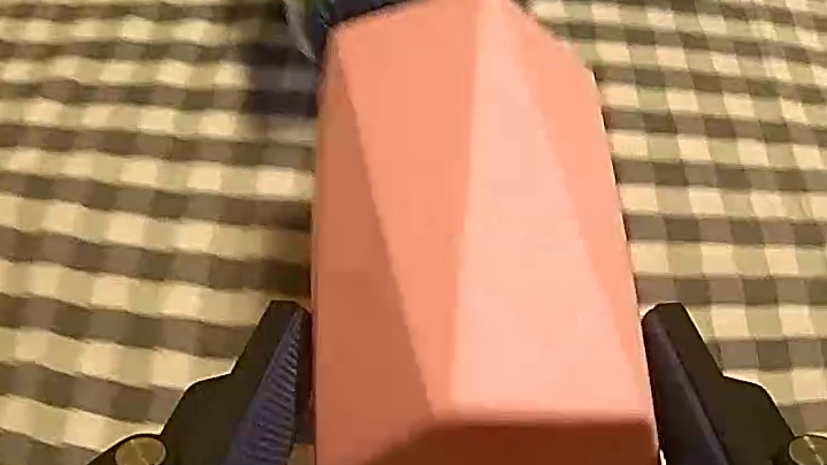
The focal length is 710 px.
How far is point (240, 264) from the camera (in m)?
0.17
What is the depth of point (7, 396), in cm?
14.1
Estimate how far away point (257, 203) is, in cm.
18.4
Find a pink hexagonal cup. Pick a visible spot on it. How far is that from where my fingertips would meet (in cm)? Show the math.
Where the fingertips would meet: at (473, 322), depth ≈ 13.1 cm
Pink hexagonal cup: at (484, 406), depth ≈ 8.3 cm
Ahead = object depth - fingertip depth = 8.3 - 13.1 = -4.8 cm
Right of the fingertips ≈ 0.2 cm
Down from the fingertips ≈ -0.2 cm
Total distance = √(ahead² + right² + down²) = √((-4.8)² + 0.2² + (-0.2)²) = 4.8 cm
